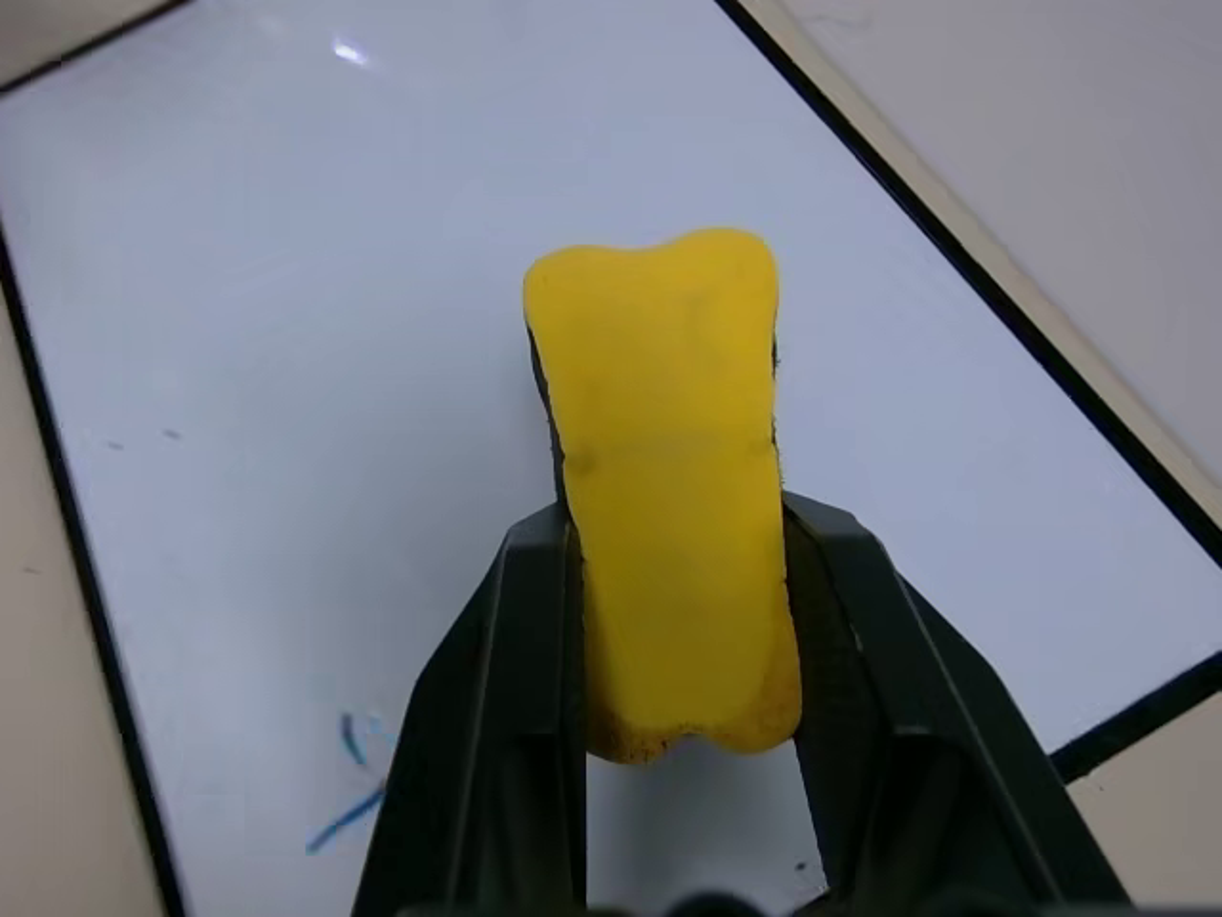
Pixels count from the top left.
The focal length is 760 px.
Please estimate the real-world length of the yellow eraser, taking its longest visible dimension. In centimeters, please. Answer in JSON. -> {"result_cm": 6.1}
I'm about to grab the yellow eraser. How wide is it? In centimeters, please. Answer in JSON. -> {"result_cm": 2.5}
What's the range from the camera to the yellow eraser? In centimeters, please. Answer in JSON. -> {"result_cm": 9.6}
